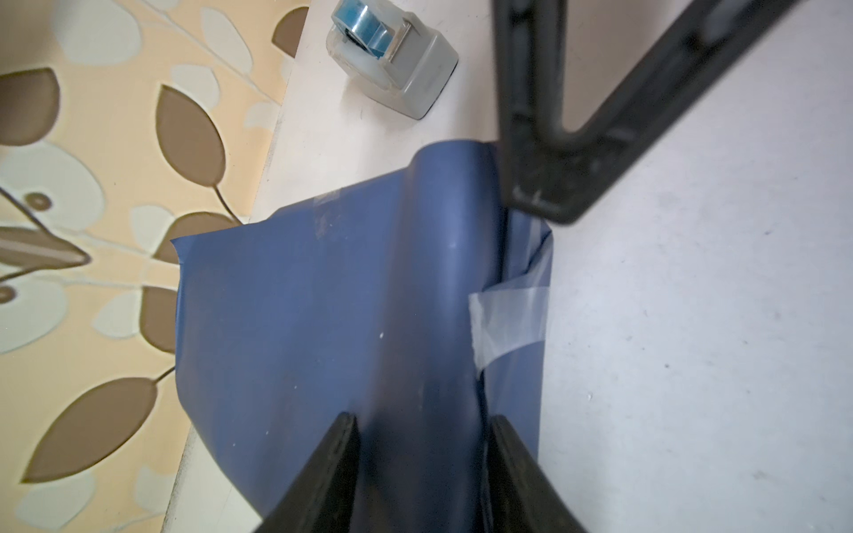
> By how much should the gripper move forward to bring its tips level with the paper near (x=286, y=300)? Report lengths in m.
approx. 0.063 m
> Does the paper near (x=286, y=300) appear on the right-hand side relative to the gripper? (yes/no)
no
